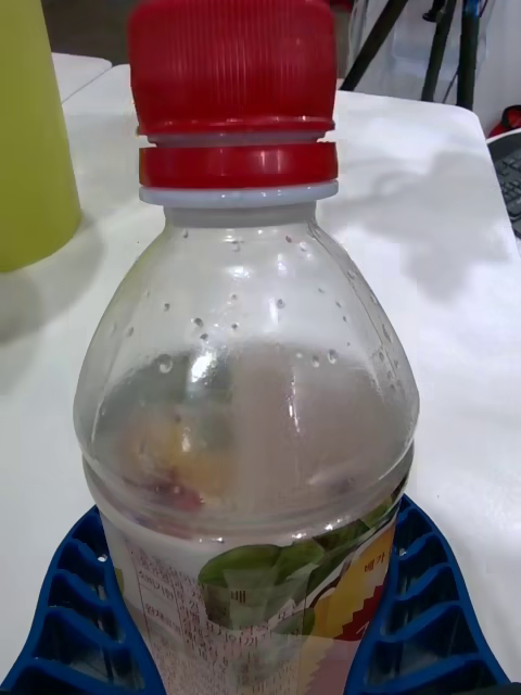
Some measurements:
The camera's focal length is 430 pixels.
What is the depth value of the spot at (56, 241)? Around 386 mm
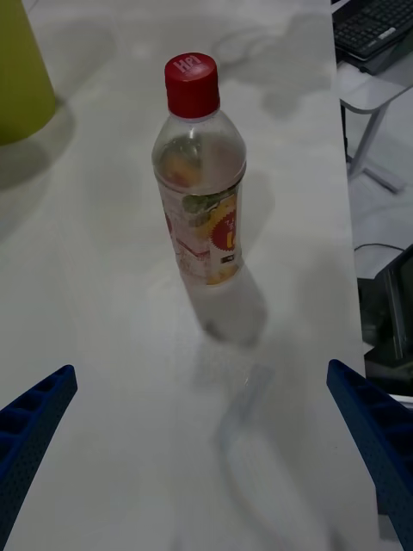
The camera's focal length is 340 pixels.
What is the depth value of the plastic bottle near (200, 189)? Around 228 mm
